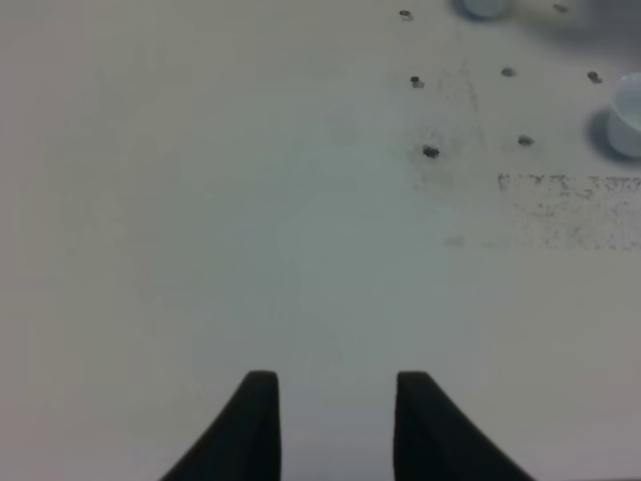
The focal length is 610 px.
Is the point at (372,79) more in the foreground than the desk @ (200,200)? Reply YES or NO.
NO.
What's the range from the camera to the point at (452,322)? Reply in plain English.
Along the camera's viewing axis, the point at (452,322) is 35.9 cm out.
